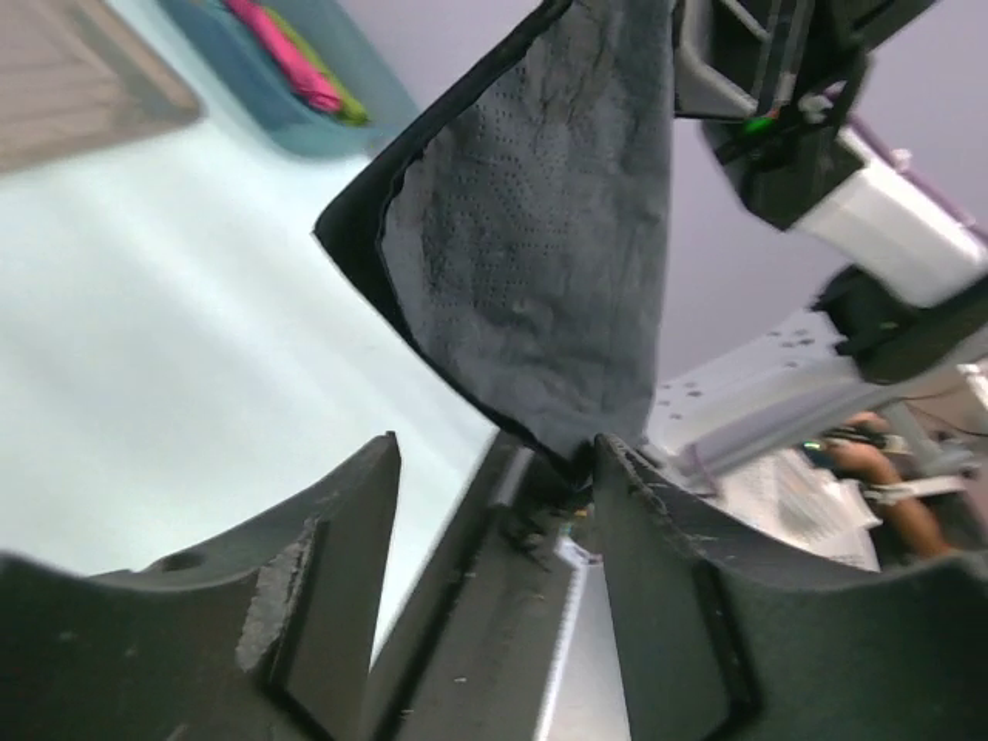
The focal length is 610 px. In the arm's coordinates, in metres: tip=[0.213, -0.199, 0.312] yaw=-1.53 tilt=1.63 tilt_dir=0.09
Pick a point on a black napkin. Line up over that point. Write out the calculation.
Black napkin: pixel (539, 232)
Where the gripper would land: (114, 714)
Gap right in the picture ≈ -0.019 m (measured parallel to the ground, though from here the point appears right of the landing spot)
Gap up in the picture ≈ 0.029 m
Picture right, in the arm's axes = (cos(yaw), sin(yaw)) = (cos(-1.53), sin(-1.53)) = (0.041, -0.999)
Picture up, in the arm's axes = (-sin(yaw), cos(yaw)) = (0.999, 0.041)
Move = gap right × picture right + gap up × picture up = -0.019 × (0.041, -0.999) + 0.029 × (0.999, 0.041) = (0.028, 0.020) m
Goal = tip + move = (0.213, -0.199) + (0.028, 0.020) = (0.241, -0.179) m
Length of the move = √(0.028² + 0.020²) = 0.034 m
Already lined up (within 0.02 m)? 0.034 ≥ 0.02, so no
